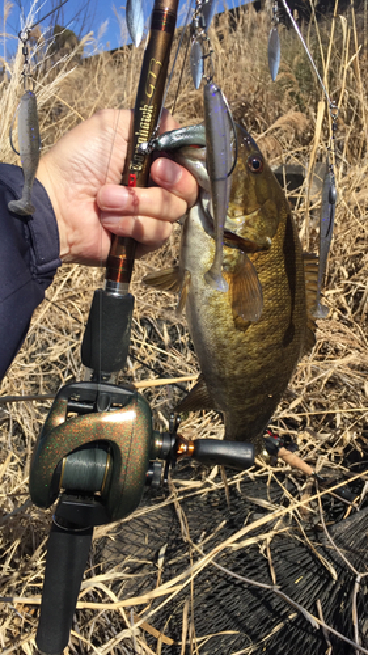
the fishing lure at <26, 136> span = 91 mm
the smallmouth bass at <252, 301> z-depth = 443 mm
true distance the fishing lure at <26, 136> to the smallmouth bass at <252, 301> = 184 mm
